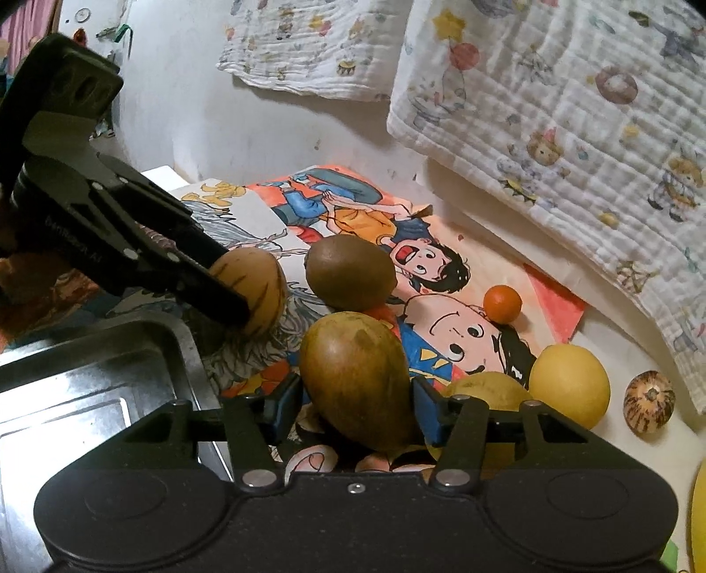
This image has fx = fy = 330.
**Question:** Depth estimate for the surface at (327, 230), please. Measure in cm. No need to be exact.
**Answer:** 32cm.

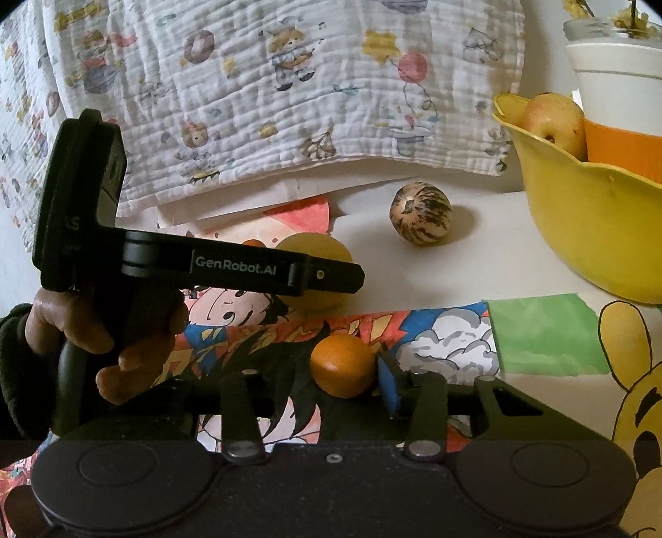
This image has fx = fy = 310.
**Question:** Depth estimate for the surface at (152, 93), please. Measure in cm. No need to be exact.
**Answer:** 23cm.

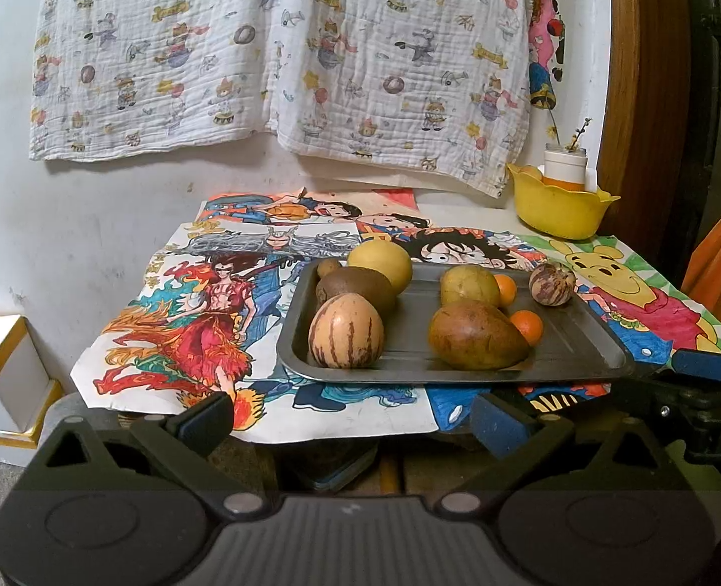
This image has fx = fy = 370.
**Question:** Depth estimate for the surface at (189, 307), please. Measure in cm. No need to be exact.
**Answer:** 33cm.

